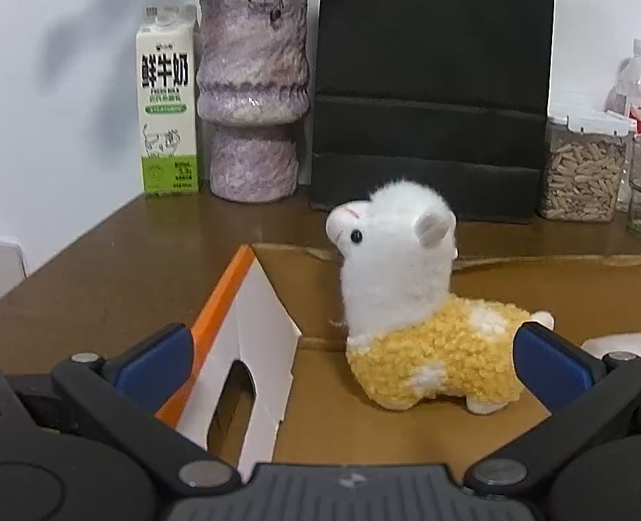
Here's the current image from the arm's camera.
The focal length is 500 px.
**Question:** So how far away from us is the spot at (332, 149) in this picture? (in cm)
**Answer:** 54.4 centimeters.

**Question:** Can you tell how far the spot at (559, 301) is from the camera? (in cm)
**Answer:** 29.6 centimeters.

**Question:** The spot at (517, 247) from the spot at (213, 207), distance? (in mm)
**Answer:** 340 millimeters.

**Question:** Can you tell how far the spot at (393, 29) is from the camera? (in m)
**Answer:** 0.484 meters.

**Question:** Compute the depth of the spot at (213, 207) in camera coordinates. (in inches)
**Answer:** 22.6 inches.

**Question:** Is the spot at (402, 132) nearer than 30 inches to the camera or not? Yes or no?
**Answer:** Yes.

